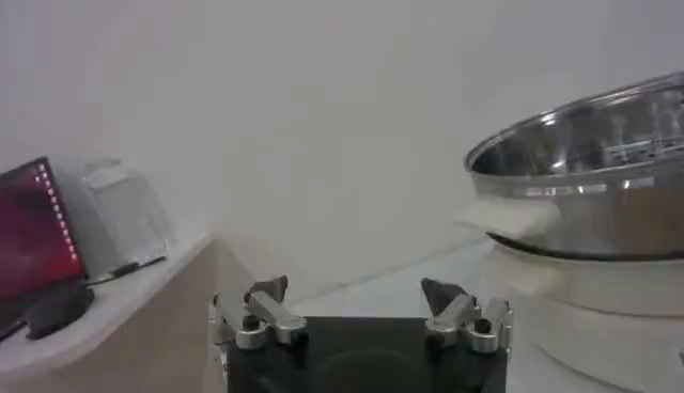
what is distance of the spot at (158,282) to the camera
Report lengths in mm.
526 millimeters
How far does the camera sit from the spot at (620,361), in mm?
312 millimeters
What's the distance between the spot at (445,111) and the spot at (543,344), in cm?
40.7 centimeters
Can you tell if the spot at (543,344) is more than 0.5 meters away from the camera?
nope
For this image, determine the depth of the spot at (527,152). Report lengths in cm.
46.8 centimeters
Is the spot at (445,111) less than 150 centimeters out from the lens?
yep
